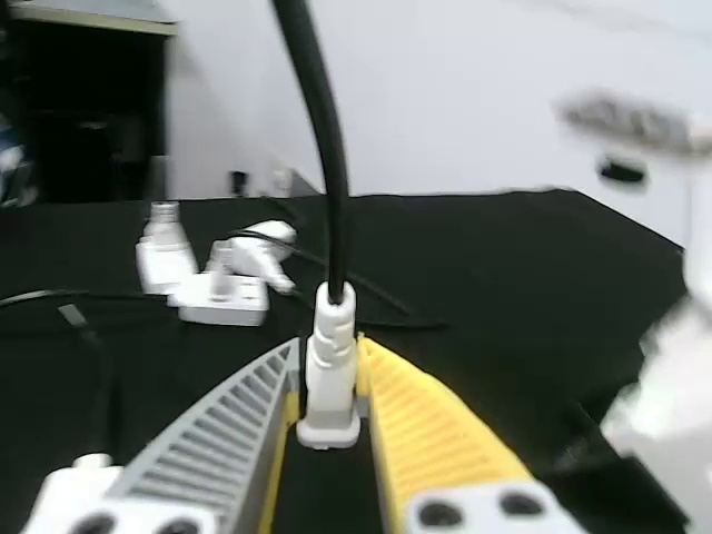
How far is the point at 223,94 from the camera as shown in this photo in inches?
53.19

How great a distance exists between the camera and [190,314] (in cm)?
32.9

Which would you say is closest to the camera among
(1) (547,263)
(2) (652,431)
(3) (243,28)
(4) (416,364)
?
(2) (652,431)

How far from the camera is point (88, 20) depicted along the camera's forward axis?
43.97 inches

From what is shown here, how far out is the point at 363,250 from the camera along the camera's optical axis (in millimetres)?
455

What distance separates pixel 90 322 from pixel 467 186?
68.5cm

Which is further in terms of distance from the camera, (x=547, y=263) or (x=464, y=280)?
(x=547, y=263)

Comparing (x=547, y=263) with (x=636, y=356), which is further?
(x=547, y=263)

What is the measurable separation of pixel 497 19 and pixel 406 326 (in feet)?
2.005

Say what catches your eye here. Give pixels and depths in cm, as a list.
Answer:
- white two-prong plug (333, 373): 11.5 cm

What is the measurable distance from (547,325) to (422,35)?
677 millimetres

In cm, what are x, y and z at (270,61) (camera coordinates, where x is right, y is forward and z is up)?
(-18.7, 131.1, 51.4)

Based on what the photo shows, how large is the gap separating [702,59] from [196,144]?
1172mm

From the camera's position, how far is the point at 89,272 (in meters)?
0.358

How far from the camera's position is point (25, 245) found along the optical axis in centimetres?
37.0

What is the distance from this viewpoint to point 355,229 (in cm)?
48.7

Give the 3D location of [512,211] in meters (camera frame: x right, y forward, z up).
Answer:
(0.201, 0.603, 0.058)

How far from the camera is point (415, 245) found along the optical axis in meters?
0.483
